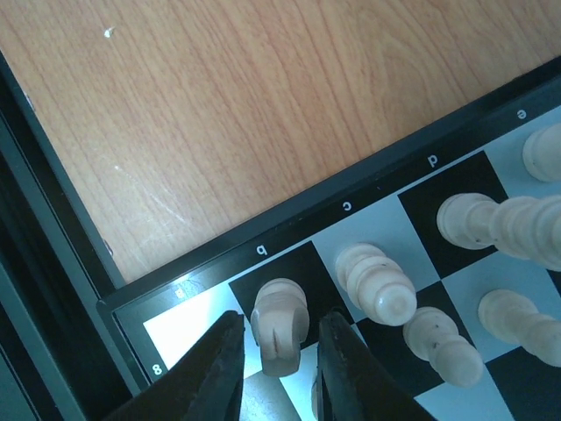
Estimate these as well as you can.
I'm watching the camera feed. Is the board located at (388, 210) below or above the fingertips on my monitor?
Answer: above
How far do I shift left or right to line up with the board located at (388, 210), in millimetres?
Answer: right by 34 mm
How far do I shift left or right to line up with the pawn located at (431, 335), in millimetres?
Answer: right by 43 mm
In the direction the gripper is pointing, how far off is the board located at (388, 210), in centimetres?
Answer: 3.1 cm
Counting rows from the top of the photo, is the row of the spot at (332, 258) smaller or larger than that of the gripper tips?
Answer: smaller
